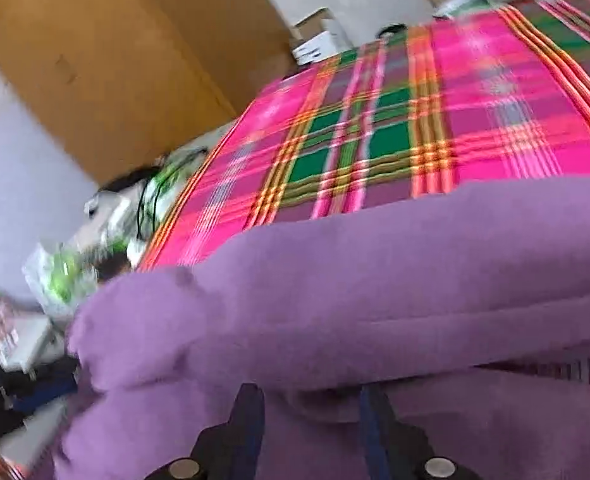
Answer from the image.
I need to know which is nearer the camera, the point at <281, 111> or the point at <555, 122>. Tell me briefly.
That would be the point at <555, 122>.

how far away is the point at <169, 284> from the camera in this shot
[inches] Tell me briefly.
9.3 inches from the camera.

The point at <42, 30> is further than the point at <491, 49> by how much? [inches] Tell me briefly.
23.0 inches, approximately.

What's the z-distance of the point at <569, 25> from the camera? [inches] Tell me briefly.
The camera is 12.1 inches from the point at <569, 25>.

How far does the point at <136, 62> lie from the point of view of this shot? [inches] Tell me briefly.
Depth: 38.2 inches.

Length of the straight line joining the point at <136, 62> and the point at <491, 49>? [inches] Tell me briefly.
Around 37.9 inches, point to point.

